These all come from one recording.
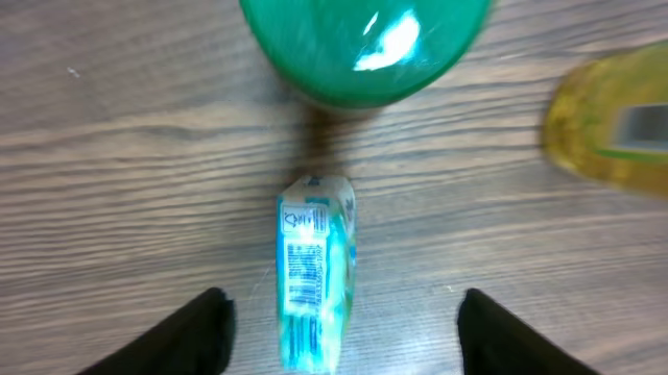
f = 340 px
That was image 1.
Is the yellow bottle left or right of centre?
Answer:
Right.
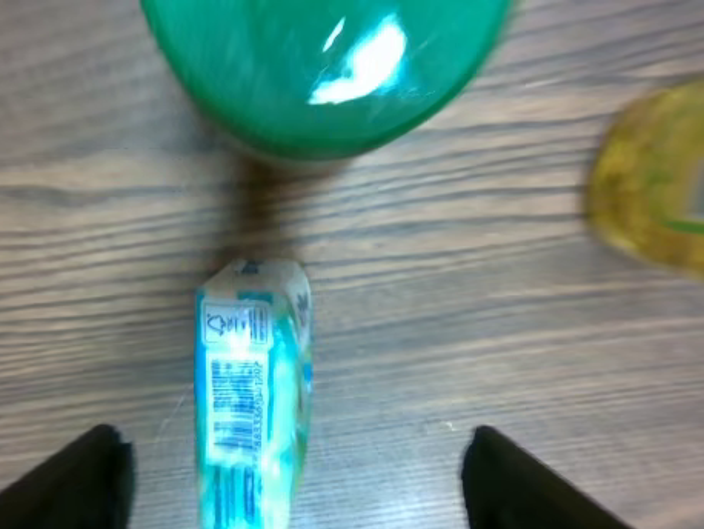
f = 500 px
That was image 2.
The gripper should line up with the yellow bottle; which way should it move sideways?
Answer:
Right.
